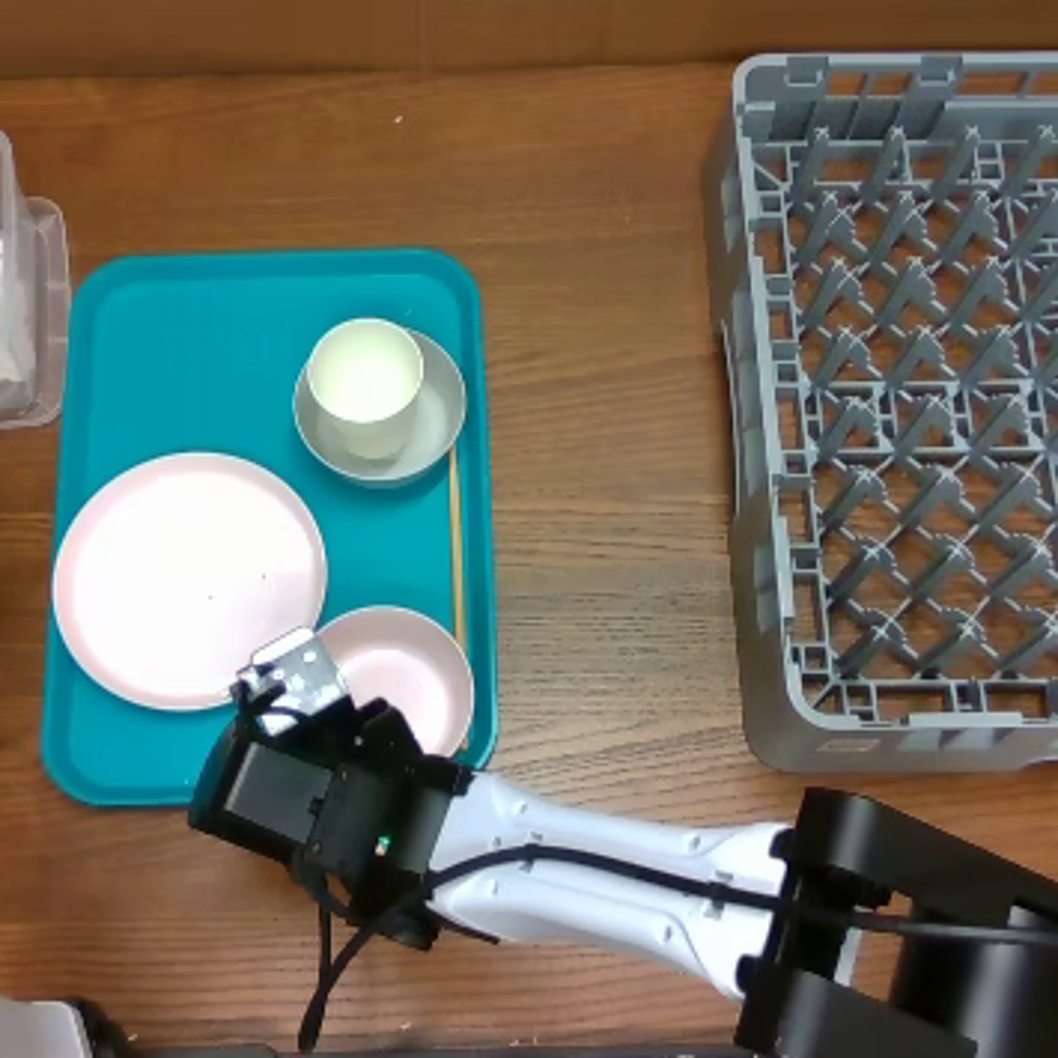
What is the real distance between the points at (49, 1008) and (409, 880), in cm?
20.5
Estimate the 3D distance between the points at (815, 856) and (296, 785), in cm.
27.8
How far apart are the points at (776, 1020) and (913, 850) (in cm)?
7.4
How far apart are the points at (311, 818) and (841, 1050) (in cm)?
29.3
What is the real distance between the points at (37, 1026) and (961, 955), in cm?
41.6
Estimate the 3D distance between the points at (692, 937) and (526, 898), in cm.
8.7
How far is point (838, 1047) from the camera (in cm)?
43.4
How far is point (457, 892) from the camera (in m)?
0.57
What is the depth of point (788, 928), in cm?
46.4
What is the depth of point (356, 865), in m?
0.66
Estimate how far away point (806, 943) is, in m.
0.47
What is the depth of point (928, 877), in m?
0.46
